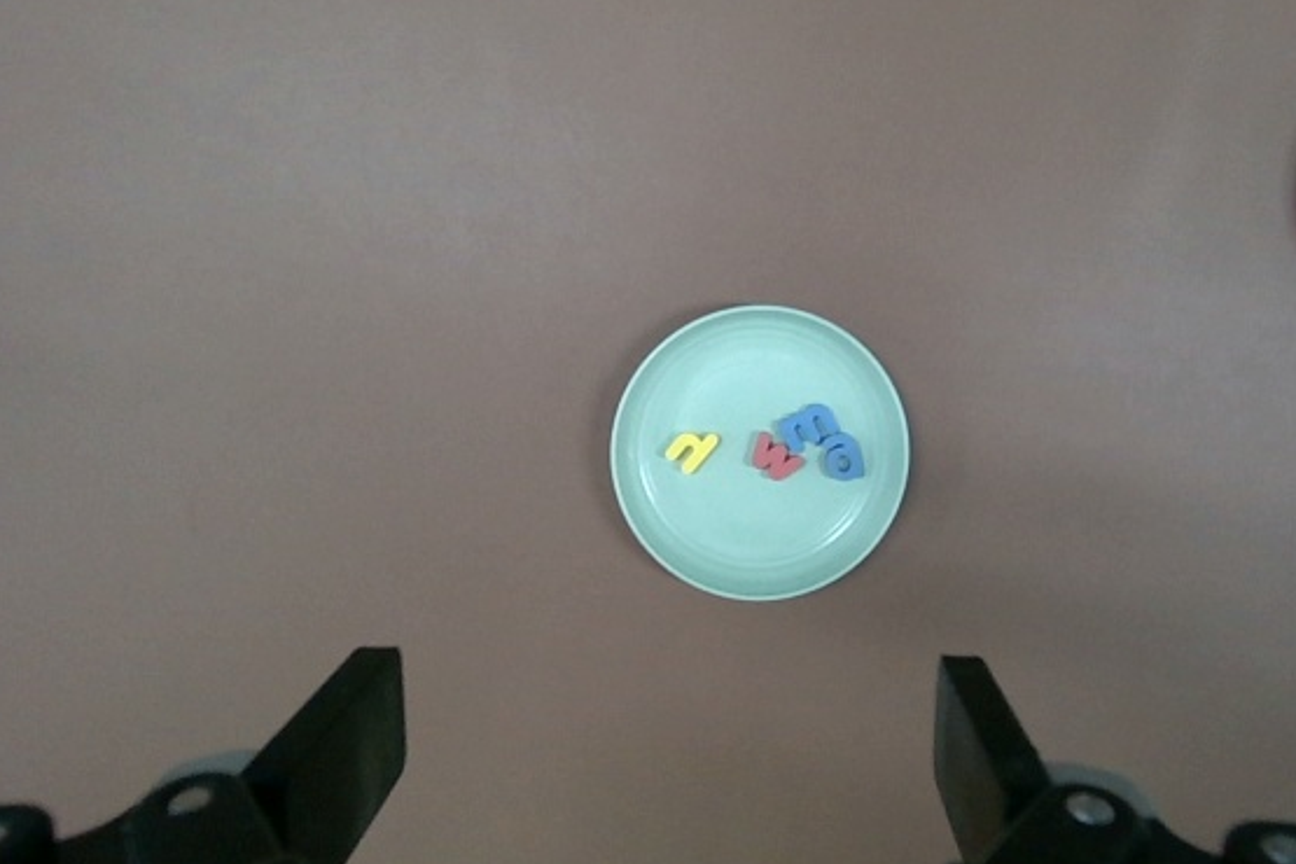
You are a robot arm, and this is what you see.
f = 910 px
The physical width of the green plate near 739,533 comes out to 20 cm.
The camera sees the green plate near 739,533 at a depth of 63 cm.
